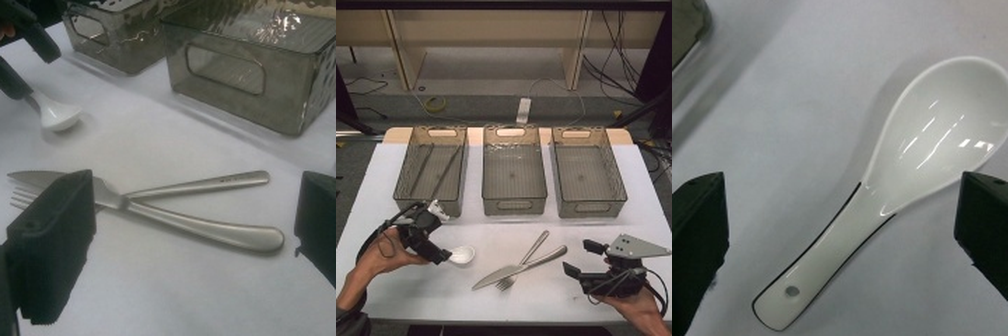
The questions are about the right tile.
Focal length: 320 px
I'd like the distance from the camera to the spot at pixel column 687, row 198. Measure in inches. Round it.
3 inches
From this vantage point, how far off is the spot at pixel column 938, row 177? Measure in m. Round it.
0.13 metres
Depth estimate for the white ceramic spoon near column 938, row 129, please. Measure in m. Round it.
0.13 metres
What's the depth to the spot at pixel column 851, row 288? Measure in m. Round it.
0.13 metres
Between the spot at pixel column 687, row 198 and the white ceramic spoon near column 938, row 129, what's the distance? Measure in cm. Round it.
10 centimetres
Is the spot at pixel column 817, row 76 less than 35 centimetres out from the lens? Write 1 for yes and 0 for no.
1
